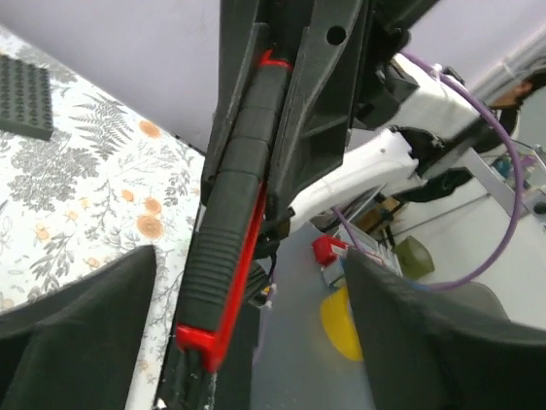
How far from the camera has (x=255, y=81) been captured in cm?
16.2

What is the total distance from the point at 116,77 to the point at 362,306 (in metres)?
0.683

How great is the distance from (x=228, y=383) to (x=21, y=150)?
386 millimetres

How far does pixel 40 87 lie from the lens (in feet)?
1.685

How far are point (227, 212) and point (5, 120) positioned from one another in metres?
0.459

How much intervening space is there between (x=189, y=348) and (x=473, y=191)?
275.7cm

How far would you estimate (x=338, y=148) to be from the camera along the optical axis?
0.199m

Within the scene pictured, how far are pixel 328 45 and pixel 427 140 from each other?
396 millimetres

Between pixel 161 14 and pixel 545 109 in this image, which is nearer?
pixel 161 14

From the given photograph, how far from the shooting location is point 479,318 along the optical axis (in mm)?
82

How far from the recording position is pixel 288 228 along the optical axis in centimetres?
49.5

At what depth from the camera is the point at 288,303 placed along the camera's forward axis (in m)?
0.626

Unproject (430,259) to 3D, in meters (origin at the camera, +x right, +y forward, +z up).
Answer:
(1.030, 2.530, -0.359)

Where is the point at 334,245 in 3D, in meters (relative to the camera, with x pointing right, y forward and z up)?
(0.123, 0.773, -0.081)

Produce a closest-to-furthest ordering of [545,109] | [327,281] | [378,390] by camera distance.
[378,390]
[327,281]
[545,109]

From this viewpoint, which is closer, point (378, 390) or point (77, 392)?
point (77, 392)

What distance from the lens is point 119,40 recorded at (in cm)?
63.2

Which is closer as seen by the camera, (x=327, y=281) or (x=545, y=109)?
(x=327, y=281)

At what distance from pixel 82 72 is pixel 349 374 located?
0.694m

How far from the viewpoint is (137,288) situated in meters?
0.121

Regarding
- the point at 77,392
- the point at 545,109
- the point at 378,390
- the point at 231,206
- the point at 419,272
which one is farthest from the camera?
the point at 419,272

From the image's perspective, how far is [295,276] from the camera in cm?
68.6

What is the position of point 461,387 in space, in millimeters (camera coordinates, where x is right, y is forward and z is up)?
(33, 66, -31)
